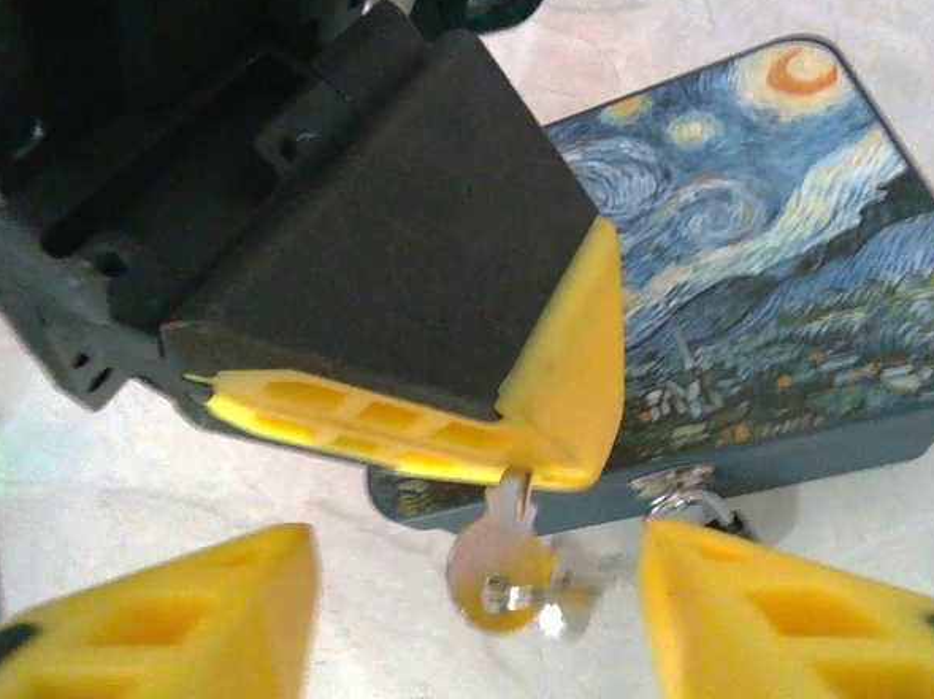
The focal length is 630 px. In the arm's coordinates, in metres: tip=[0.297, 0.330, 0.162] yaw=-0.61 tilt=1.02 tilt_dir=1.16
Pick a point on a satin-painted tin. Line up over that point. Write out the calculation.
Satin-painted tin: at (760, 240)
Going straight down, the gripper lands at: (480, 557)
Error right in the image: about 0.064 m
Error up in the image: about 0.091 m
Image right, in the arm's axes = (cos(yaw), sin(yaw)) = (cos(-0.61), sin(-0.61)) = (0.820, -0.573)
Image up, in the arm's axes = (-sin(yaw), cos(yaw)) = (0.573, 0.820)
Move = error right * image right + error up * image up = 0.064 * (0.820, -0.573) + 0.091 * (0.573, 0.820) = (0.105, 0.038) m
Goal = tip + move = (0.297, 0.330) + (0.105, 0.038) = (0.402, 0.368) m
Distance to move = sqrt(0.105^2 + 0.038^2) = 0.112 m
Lined up already (within 0.02 m)? 0.112 >= 0.02, so no
